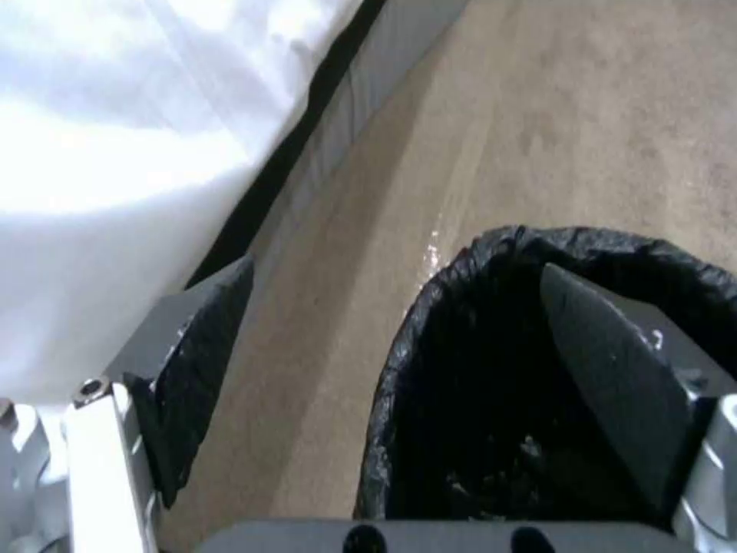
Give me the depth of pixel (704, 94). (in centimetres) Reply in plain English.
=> In this image, the depth of pixel (704, 94) is roughly 72.4 cm.
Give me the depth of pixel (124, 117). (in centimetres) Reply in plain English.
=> In this image, the depth of pixel (124, 117) is roughly 19.3 cm.
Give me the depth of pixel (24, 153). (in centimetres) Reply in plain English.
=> In this image, the depth of pixel (24, 153) is roughly 16.8 cm.
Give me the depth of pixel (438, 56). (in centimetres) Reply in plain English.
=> In this image, the depth of pixel (438, 56) is roughly 88.4 cm.
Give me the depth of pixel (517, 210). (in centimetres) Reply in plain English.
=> In this image, the depth of pixel (517, 210) is roughly 64.4 cm.
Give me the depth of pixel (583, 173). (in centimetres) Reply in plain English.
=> In this image, the depth of pixel (583, 173) is roughly 66.6 cm.
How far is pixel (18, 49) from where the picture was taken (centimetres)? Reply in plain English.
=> The camera sees pixel (18, 49) at a depth of 16.1 cm.
